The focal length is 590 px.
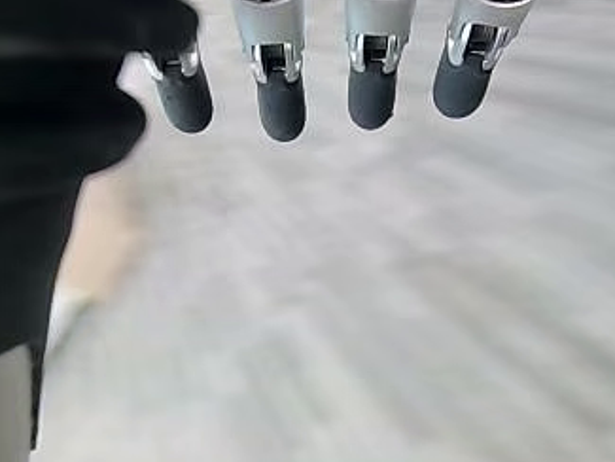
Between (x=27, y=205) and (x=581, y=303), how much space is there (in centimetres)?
90.7

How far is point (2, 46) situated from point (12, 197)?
0.49 inches

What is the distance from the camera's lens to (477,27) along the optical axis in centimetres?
13.9

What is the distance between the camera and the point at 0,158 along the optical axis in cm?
4.7

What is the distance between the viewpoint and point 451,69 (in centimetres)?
16.7

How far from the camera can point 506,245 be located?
3.283ft

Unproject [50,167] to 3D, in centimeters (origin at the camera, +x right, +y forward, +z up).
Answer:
(-2.2, 5.0, 0.5)

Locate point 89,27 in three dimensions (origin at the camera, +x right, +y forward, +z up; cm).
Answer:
(-1.8, 4.9, 1.7)

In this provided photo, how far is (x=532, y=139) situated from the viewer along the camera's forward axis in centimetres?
107.8

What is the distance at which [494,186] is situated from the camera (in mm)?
1084

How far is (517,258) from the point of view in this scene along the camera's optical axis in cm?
97.1

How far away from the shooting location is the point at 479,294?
0.985m

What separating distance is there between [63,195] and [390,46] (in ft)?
0.426

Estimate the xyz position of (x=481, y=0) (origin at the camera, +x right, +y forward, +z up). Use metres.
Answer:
(0.033, 0.120, 0.044)

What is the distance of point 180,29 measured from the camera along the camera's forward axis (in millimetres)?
60
